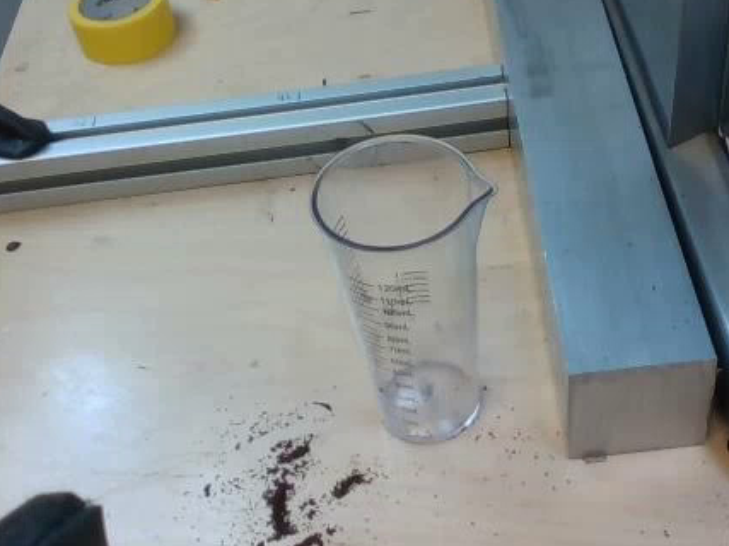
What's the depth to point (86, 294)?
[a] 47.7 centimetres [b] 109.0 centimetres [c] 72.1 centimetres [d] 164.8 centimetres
a
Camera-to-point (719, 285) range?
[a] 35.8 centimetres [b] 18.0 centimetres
a
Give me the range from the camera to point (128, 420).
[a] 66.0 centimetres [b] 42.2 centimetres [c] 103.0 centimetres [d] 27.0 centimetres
b
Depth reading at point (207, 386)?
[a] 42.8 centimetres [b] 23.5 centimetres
a
